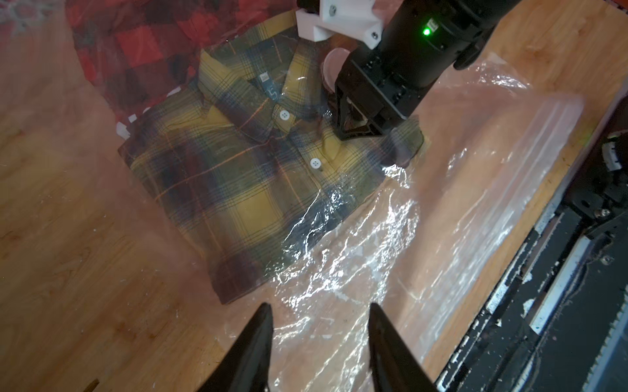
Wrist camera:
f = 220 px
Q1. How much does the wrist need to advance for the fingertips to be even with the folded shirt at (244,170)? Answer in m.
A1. ~0.166 m.

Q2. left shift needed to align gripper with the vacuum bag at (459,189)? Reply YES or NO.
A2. NO.

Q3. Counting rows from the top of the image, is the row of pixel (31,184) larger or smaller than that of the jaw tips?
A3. Smaller.

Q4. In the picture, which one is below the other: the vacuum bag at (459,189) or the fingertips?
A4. The fingertips.

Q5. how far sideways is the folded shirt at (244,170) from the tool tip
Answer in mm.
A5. 81 mm to the left.

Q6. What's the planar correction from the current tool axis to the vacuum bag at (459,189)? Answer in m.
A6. 0.181 m to the right / 0.037 m down.

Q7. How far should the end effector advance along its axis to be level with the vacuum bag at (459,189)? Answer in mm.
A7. ~188 mm.

